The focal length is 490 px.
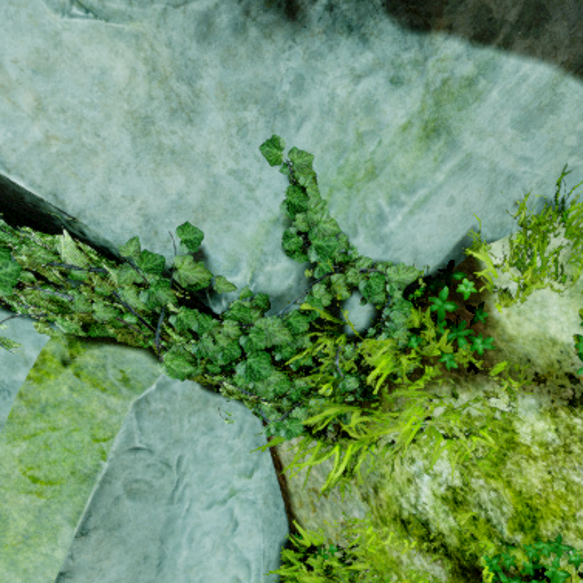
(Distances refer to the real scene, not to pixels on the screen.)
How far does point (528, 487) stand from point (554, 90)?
2.24 m

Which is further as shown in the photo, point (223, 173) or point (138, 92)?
point (223, 173)

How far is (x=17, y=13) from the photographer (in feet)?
7.33

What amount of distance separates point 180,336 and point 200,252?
459 millimetres

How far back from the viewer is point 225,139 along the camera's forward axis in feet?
8.85

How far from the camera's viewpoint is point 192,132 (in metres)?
2.61

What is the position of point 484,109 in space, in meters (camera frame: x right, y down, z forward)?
(1.02, -0.93, 2.67)

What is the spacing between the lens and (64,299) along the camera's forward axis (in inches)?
99.6

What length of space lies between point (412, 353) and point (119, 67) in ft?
6.71

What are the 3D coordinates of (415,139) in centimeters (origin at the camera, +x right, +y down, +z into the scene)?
(69, -81, 282)

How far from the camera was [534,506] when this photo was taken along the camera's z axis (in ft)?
9.19

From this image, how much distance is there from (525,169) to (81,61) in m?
2.31

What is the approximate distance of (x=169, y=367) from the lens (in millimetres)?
2650

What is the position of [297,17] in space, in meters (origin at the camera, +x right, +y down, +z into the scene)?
(0.05, -1.27, 2.59)

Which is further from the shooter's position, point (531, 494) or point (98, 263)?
point (531, 494)

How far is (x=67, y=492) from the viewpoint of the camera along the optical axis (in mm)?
3067

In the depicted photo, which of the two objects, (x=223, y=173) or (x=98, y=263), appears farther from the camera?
(x=223, y=173)

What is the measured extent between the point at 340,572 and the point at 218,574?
1002 mm

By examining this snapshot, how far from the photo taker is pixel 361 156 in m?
2.87

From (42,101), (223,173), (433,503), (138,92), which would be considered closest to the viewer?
(42,101)

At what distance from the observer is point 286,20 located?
259 cm

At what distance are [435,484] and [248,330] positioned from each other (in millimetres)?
1582

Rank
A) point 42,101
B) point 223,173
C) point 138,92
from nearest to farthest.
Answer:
point 42,101 < point 138,92 < point 223,173
